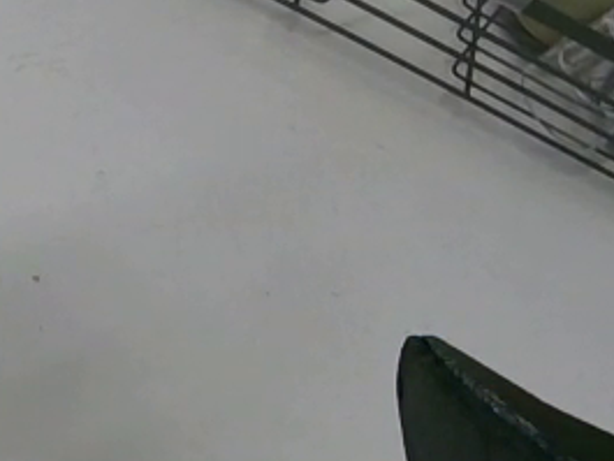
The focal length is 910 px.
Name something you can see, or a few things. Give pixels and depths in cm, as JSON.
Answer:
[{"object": "counter", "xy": [26, 144], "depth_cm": 40.6}]

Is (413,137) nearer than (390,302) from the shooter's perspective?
No

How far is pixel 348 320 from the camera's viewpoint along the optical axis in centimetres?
44.5

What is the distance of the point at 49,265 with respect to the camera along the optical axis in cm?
38.4

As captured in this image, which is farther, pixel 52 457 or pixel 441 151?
pixel 441 151

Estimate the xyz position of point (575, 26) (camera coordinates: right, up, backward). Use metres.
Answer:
(0.124, 0.095, -0.444)

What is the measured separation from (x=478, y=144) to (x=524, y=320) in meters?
0.109

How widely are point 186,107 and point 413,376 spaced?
1.083ft

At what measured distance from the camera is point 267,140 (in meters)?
0.472

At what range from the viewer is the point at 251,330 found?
0.415 m

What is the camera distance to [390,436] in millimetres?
426

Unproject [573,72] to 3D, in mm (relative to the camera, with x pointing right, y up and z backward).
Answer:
(146, 87, -526)

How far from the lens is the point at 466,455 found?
0.119m

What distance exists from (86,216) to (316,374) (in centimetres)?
12.8

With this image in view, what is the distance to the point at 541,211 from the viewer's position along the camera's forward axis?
0.542m

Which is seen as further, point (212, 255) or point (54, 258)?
point (212, 255)

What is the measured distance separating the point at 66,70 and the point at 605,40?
25.9 cm

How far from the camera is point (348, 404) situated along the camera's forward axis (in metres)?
0.424
